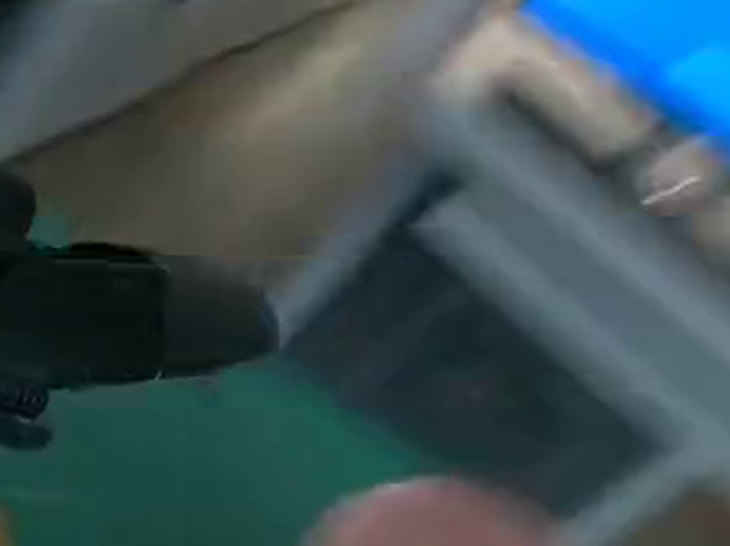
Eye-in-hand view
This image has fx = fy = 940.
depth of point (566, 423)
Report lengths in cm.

Close to 135.3 centimetres.

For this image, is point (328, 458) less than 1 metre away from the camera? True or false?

True.

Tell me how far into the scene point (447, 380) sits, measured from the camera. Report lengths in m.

1.390 metres or so.

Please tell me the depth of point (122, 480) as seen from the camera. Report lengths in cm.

38.5 centimetres from the camera.

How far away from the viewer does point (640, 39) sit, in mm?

Around 1227 millimetres.

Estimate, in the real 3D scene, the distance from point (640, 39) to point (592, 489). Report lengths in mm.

Roughly 609 millimetres.

